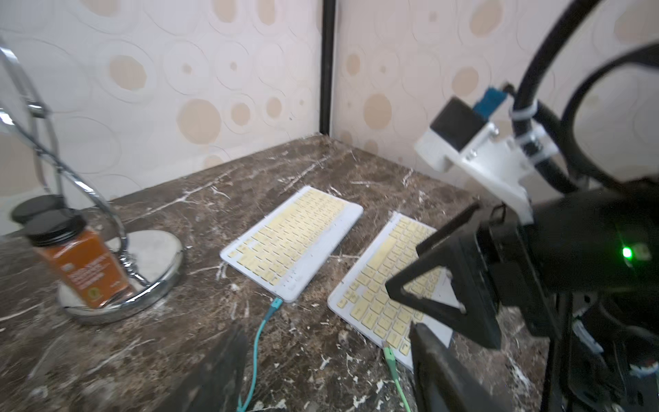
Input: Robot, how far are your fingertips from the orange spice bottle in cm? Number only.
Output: 29.5
